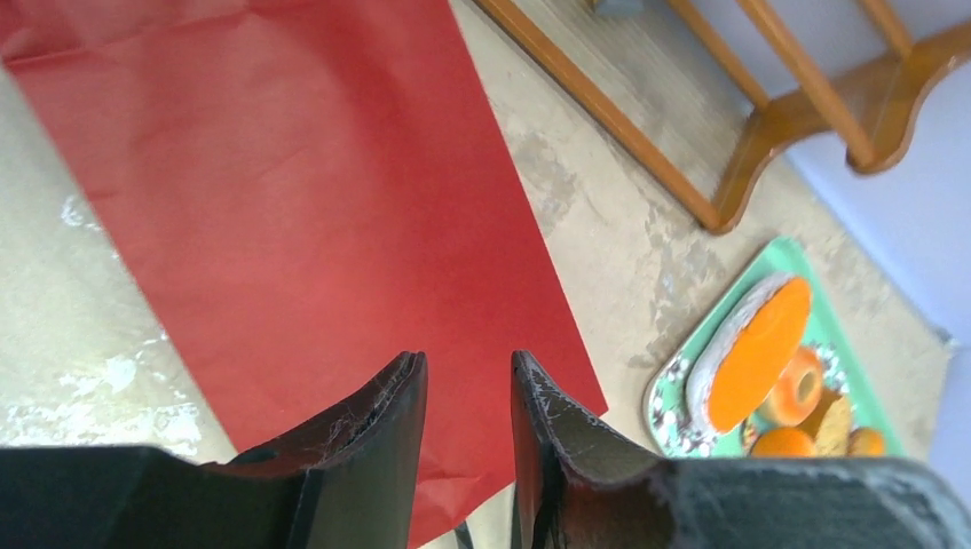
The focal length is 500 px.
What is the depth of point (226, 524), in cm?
4.3
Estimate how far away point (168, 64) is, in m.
0.248
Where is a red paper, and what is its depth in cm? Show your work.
Pixel: (274, 130)
Edges: (153, 307), (488, 106)
Size in pixels = sqrt((488 - 153)**2 + (307 - 106)**2) = 391 px
Actual size ~ 23.1 cm
Depth = focal length * actual size / size in pixels = 500 * 23.1 / 391 = 29.5 cm
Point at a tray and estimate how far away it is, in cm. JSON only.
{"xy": [679, 439], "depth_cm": 49.4}
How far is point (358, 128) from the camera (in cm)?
29.3
